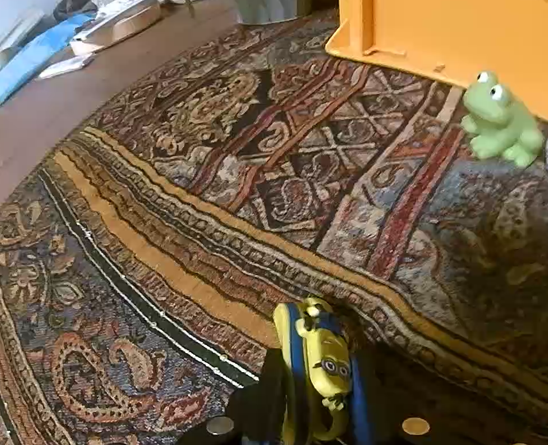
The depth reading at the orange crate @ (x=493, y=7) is 16.8 cm.
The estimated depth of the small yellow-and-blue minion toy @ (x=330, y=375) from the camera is 9.4 cm.
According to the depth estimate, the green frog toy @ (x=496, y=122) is 16.6 cm from the camera.
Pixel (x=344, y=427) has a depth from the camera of 10.0 cm.
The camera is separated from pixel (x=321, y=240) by 16.3 cm.
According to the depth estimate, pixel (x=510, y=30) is 17.1 cm from the camera.
